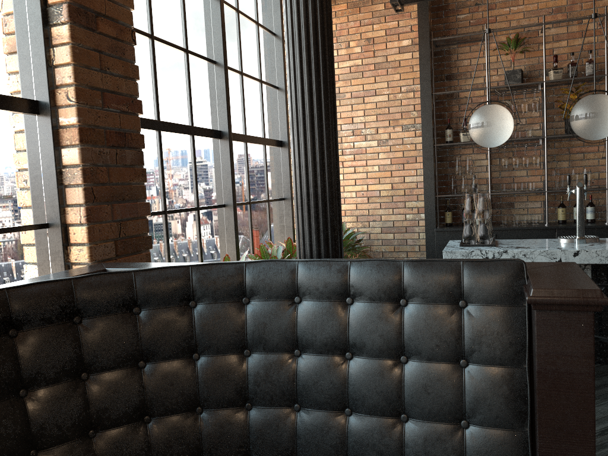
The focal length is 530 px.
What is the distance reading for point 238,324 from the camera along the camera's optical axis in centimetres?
177

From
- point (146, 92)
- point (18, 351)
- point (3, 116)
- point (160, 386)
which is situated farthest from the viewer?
point (146, 92)

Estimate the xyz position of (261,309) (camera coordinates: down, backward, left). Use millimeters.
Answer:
(272, -1767, 142)

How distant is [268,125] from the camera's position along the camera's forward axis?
4.88m

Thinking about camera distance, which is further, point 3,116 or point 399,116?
point 399,116

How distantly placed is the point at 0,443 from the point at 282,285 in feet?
2.98

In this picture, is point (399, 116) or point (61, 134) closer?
point (61, 134)

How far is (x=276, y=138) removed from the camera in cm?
505

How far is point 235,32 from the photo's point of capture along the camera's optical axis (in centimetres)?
428

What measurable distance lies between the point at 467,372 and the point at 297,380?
54cm

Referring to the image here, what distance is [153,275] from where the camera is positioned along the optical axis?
175cm

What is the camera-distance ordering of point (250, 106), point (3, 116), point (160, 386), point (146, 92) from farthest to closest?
point (250, 106) > point (146, 92) > point (3, 116) > point (160, 386)

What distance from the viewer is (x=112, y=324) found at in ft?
5.49

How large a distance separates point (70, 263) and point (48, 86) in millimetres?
804

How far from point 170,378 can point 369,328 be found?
2.19ft

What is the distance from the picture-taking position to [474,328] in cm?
155

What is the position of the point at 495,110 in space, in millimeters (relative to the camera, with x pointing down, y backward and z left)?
(-896, -4024, -1464)

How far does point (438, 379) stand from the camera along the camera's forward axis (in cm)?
156

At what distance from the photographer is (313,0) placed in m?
2.10

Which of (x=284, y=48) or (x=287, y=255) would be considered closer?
(x=287, y=255)

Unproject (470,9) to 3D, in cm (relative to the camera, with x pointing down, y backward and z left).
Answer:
(-248, -598, -189)

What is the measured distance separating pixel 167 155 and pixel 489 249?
7.98 ft

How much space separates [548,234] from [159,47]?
4.25 metres
